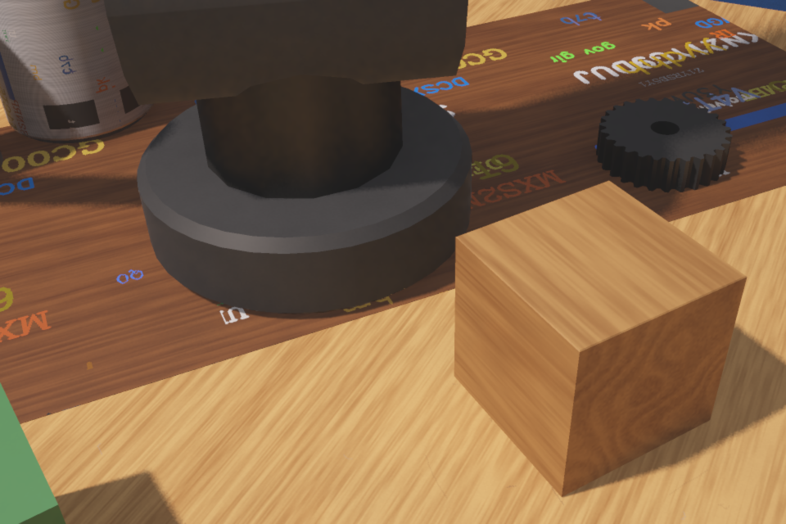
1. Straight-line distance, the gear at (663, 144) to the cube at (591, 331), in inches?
Approximately 7.2 inches.
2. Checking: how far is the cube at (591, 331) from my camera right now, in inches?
Close to 9.5 inches.
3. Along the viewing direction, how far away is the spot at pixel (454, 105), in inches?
Approximately 18.3 inches.
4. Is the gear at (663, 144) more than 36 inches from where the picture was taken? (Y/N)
N.
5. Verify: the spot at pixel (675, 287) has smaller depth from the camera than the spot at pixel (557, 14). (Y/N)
Y.
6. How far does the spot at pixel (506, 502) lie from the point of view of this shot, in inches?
10.6 inches.
